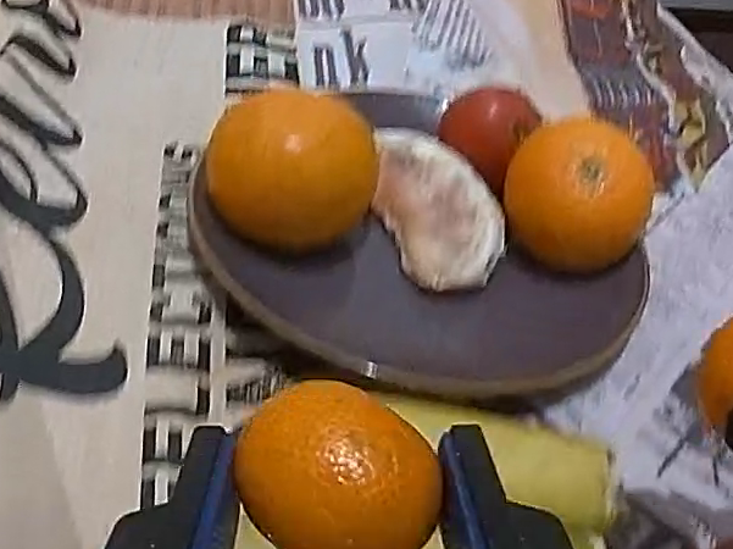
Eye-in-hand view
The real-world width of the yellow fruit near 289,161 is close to 0.065 meters.
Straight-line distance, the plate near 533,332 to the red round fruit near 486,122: 0.099 meters.
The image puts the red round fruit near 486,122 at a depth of 0.324 meters.
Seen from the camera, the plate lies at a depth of 0.278 meters.
